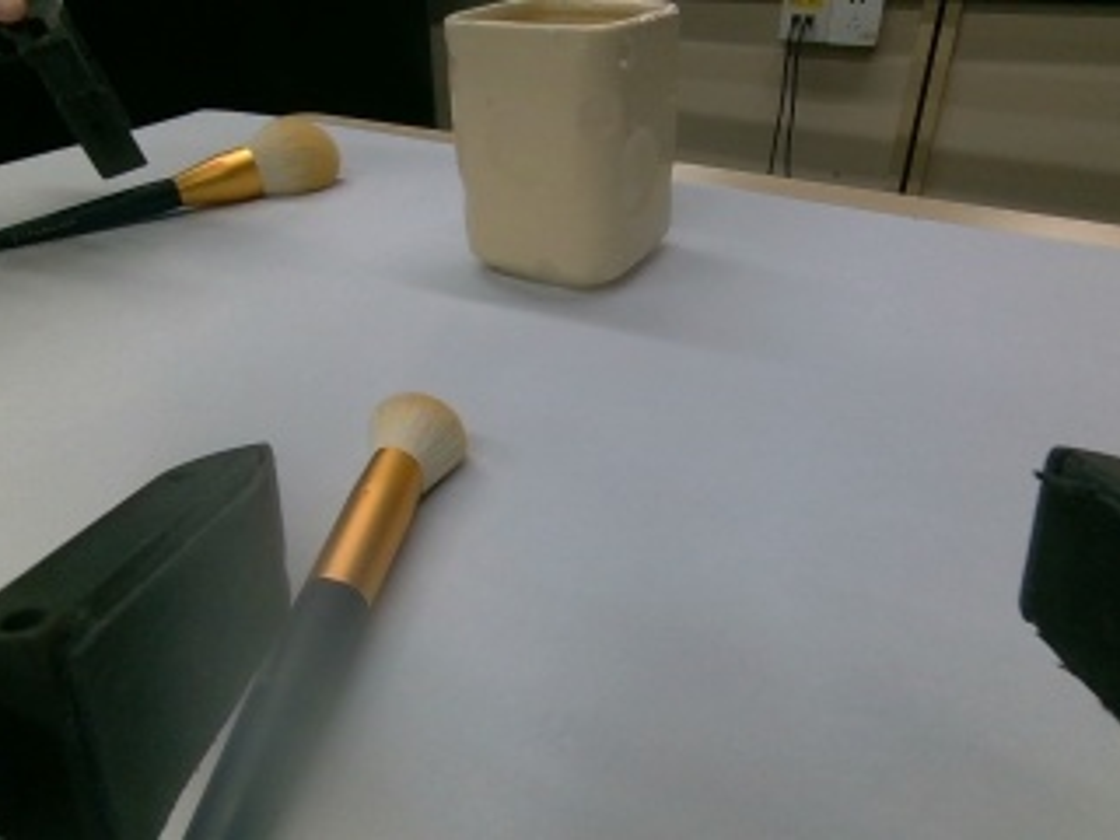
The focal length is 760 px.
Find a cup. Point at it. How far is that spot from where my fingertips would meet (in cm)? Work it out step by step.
Where the fingertips would meet: pixel (643, 462), depth ≈ 11.2 cm
Cup: pixel (561, 61), depth ≈ 28.4 cm
Ahead = object depth - fingertip depth = 28.4 - 11.2 = 17.2 cm
Right of the fingertips ≈ -1.7 cm
Down from the fingertips ≈ -14.0 cm
Total distance = sqrt(ahead^2 + right^2 + down^2) = sqrt(17.2^2 + (-1.7)^2 + (-14.0)^2) = 22.2 cm
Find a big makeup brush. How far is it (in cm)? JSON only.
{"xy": [288, 162], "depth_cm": 44.9}
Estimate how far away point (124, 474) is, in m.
0.241
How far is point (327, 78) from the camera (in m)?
1.412
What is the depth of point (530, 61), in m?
0.290
